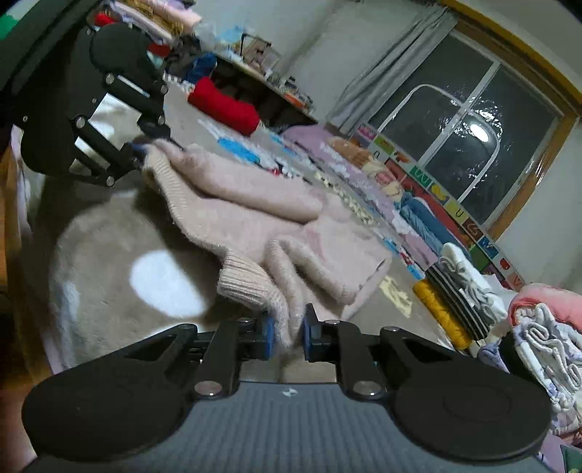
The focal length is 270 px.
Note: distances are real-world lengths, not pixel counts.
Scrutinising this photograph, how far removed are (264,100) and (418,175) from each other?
1.44 metres

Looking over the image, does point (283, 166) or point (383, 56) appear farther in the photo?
point (383, 56)

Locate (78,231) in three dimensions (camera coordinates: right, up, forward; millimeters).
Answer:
(-139, 10, 141)

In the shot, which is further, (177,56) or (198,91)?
(177,56)

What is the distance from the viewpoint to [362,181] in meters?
1.42

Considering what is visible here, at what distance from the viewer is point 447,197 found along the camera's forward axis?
5.109 feet

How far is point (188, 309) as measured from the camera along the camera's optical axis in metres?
0.15

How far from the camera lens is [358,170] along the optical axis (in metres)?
1.46

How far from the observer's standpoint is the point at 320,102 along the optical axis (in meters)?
1.93

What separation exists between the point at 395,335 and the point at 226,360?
0.06 m

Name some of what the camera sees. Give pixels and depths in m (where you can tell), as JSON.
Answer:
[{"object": "ribbed cuff", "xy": [247, 284], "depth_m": 0.116}, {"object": "dark window", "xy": [473, 145]}, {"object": "grey curtain", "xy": [393, 69], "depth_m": 1.551}]

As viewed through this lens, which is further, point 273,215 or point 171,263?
point 273,215

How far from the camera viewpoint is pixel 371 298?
1.146 feet

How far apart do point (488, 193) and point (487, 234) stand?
0.929 feet

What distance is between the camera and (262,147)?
2.170ft

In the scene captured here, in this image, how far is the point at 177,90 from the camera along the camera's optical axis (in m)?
0.58

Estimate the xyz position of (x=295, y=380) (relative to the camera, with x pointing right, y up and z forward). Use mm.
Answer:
(5, -88, 161)

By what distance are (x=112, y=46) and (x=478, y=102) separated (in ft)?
7.17
